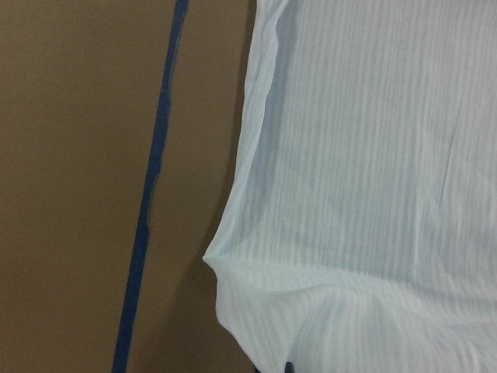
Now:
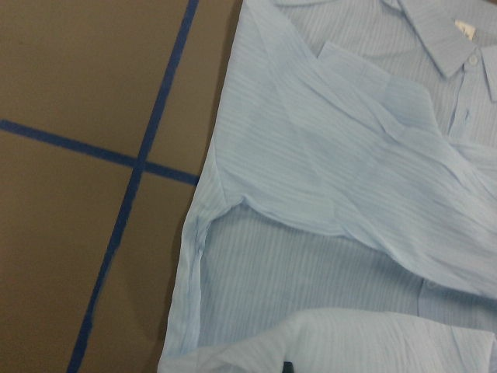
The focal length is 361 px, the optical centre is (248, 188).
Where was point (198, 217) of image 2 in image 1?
out of view
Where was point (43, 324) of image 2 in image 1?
[113, 111]
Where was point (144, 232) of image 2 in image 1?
out of view
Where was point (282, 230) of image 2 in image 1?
out of view
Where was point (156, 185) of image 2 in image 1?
out of view
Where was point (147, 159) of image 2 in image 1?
out of view
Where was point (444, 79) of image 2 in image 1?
out of view
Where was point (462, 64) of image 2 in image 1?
out of view
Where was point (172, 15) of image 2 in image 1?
out of view
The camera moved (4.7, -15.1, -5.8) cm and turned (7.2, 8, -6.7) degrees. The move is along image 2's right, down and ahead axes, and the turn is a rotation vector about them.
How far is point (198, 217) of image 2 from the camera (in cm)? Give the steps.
Match in image 1: out of view, so can't triangulate
Depth: about 31.8 cm
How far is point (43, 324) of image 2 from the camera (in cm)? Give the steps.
Match in image 1: (113, 111)
Lens distortion: small
Without the rotation = (113, 111) rotated by (-7.2, -8, 6.7) degrees = (64, 135)
Shift in y = 135 - 324 = -189 px
Pixels from centre = 135 - 188 = -53 px
Depth = (focal length * move down - pixels from centre * move ahead) / shift = (361 * (-15.1) - (-53) * (-5.8)) / (-189) = (-5451.1 - 307.4) / (-189) = -5758.5 / (-189) = 30.5 cm
